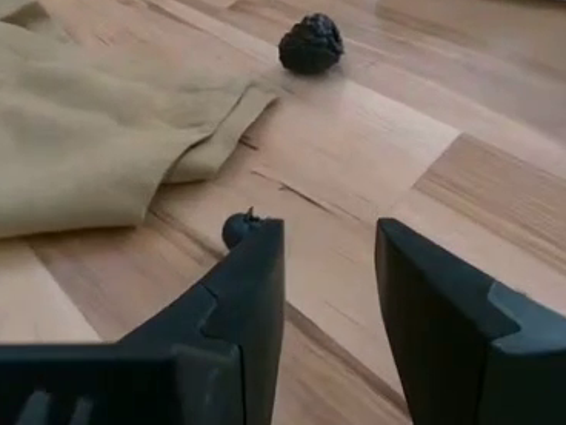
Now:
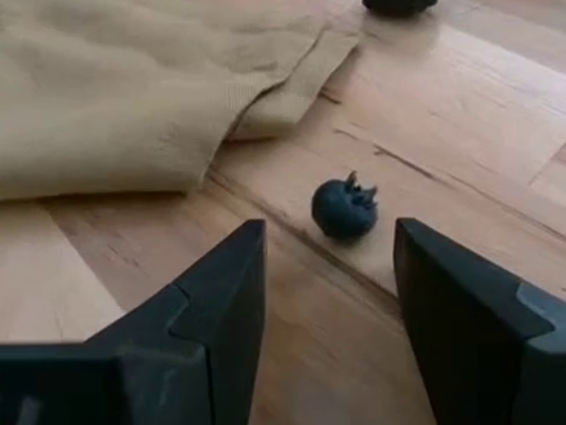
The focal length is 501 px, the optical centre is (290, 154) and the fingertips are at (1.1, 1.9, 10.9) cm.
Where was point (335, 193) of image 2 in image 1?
[237, 223]
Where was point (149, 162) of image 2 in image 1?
[103, 203]
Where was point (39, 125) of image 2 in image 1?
[20, 177]
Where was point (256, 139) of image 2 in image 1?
[188, 182]
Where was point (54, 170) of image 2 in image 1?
[32, 214]
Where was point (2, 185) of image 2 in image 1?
out of view
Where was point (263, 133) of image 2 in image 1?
[193, 176]
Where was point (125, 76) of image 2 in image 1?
[89, 133]
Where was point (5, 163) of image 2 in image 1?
out of view
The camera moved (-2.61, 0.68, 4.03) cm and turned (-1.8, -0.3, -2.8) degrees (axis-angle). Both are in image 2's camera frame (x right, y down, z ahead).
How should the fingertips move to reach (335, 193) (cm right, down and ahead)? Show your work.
Same point in image 1: (237, 223)
Lens distortion: small
Without the rotation = (237, 223) rotated by (1.8, 0.3, 2.8) degrees = (237, 204)
Parallax in x = 237 - 335 = -98 px
Pixels from centre = 237 - 290 = -53 px
Depth = (focal length * move right - pixels from centre * move ahead) / parallax = (501 * (-2.61) - (-53) * 4.03) / (-98) = (-1307.61 - (-213.59)) / (-98) = -1094.02 / (-98) = 11.2 cm
Right of the camera = (x - centre x) * depth / focal length = (335 - 290) * 11.2 / 501 = 1.0 cm
Down from the camera = (y - centre y) * depth / focal length = (193 - 154) * 11.2 / 501 = 0.9 cm
Offset = (right, down, depth) - fingertips = (1.0, 0.9, 11.2) - (1.1, 1.9, 10.9) = (-0.1, -1.0, 0.3) cm
If I closed now, would that point be between the fingertips? maybe
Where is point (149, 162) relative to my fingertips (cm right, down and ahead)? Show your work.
Same point in image 1: (103, 203)
Lens distortion: small
Without the rotation = (103, 203) rotated by (1.8, 0.3, 2.8) degrees = (105, 178)
Parallax in x = 105 - 149 = -44 px
Pixels from centre = 105 - 290 = -185 px
Depth = (focal length * move right - pixels from centre * move ahead) / parallax = (501 * (-2.61) - (-185) * 4.03) / (-44) = (-1307.61 - (-745.55)) / (-44) = -562.06 / (-44) = 12.8 cm
Right of the camera = (x - centre x) * depth / focal length = (149 - 290) * 12.8 / 501 = -3.6 cm
Down from the camera = (y - centre y) * depth / focal length = (162 - 154) * 12.8 / 501 = 0.2 cm
Offset = (right, down, depth) - fingertips = (-3.6, 0.2, 12.8) - (1.1, 1.9, 10.9) = (-4.7, -1.7, 1.9) cm
If I closed now, would that point be between the fingertips? no
